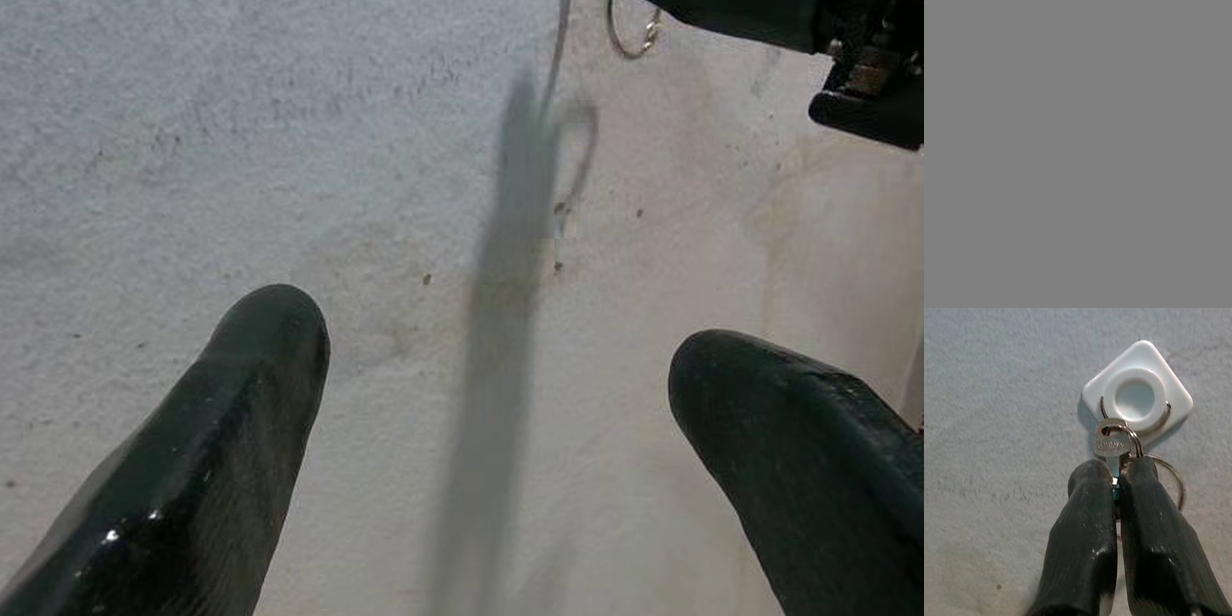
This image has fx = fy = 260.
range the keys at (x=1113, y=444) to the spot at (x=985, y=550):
11.9 centimetres.
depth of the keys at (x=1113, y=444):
11.5 centimetres.
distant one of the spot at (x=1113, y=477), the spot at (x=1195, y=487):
The spot at (x=1195, y=487).
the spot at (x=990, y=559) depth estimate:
17.8 centimetres.
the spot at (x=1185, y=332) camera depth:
11.0 centimetres.
